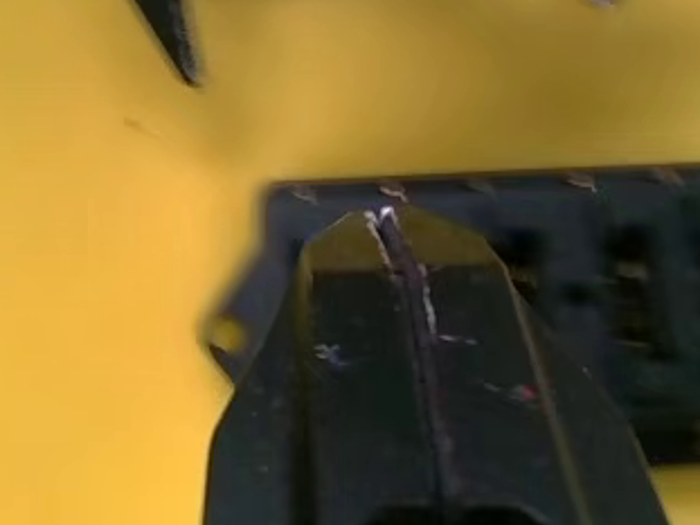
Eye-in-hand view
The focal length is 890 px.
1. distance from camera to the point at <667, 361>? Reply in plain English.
Roughly 0.133m from the viewpoint.
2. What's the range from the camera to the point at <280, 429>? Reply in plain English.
Roughly 0.066m from the viewpoint.
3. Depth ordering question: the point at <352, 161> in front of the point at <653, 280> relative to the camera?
nope
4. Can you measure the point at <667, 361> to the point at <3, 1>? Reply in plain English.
Approximately 0.134m.
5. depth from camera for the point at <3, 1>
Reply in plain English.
Looks like 0.161m.
